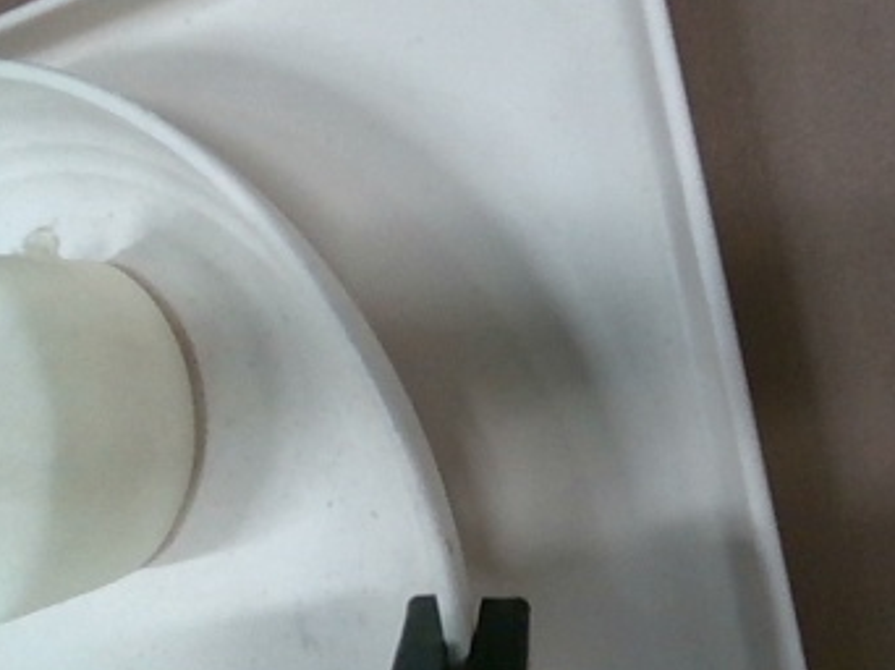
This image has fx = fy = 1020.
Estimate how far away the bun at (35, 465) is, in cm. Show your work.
Physical size ≈ 6.2 cm
Edges: (17, 620), (60, 261)
Size in pixels = √((60 - 17)² + (620 - 261)²) = 362 px
Depth = focal length · physical size / size in pixels = 1020 · 6.2 / 362 = 17.5 cm
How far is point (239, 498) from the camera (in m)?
0.192
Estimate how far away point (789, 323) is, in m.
0.151
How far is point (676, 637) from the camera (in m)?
0.164
